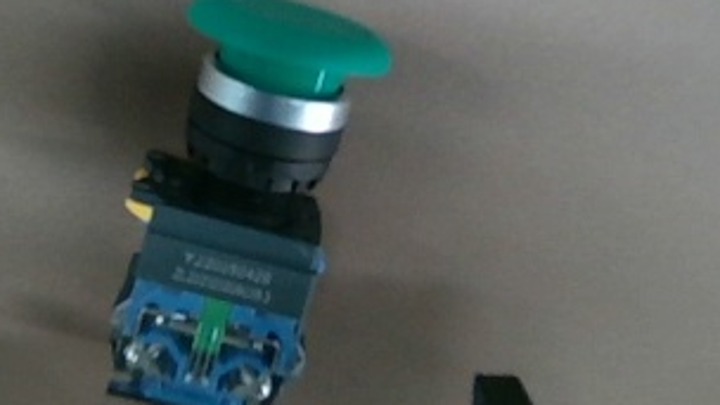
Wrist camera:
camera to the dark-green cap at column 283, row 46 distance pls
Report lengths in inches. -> 6.3
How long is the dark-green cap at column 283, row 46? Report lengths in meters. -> 0.036
